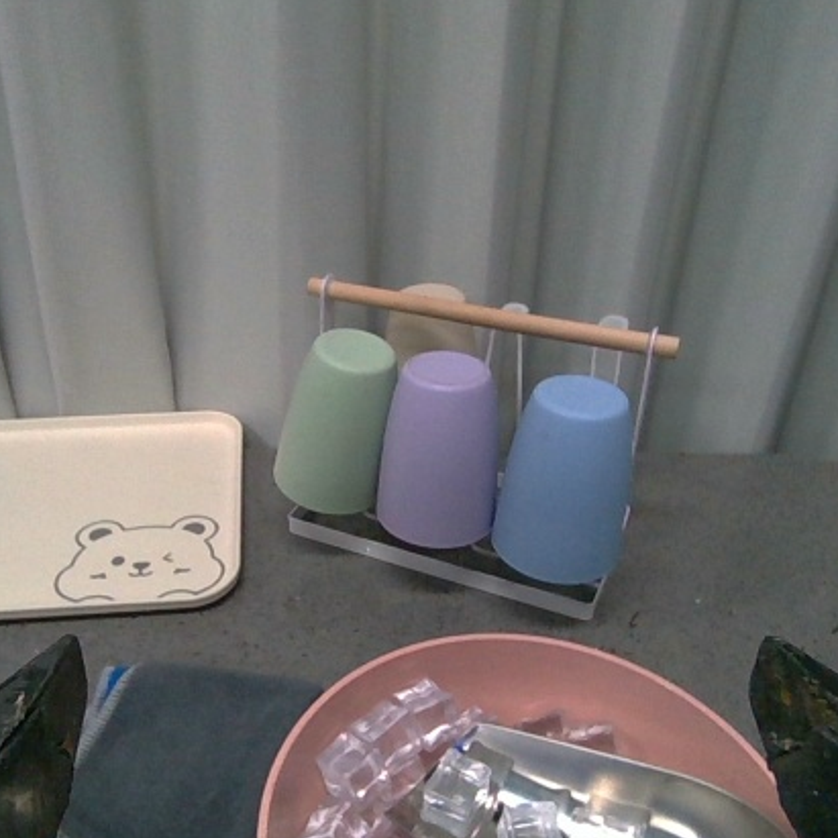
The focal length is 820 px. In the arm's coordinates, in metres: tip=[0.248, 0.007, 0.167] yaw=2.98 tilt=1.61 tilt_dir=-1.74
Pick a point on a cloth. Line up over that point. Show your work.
Cloth: pixel (178, 749)
Spot straight below the gripper: below the picture
Error right in the picture ≈ -0.098 m
Error up in the picture ≈ 0.232 m
Picture right, in the arm's axes = (cos(yaw), sin(yaw)) = (cos(2.98), sin(2.98)) = (-0.987, 0.161)
Picture up, in the arm's axes = (-sin(yaw), cos(yaw)) = (-0.161, -0.987)
Move = error right * picture right + error up * picture up = -0.098 * (-0.987, 0.161) + 0.232 * (-0.161, -0.987) = (0.059, -0.245) m
Target = tip + move = (0.248, 0.007) + (0.059, -0.245) = (0.307, -0.238) m
Distance to move = sqrt(0.059^2 + (-0.245)^2) = 0.252 m
Lined up before the move (within 0.02 m)? 0.252 >= 0.02, so no
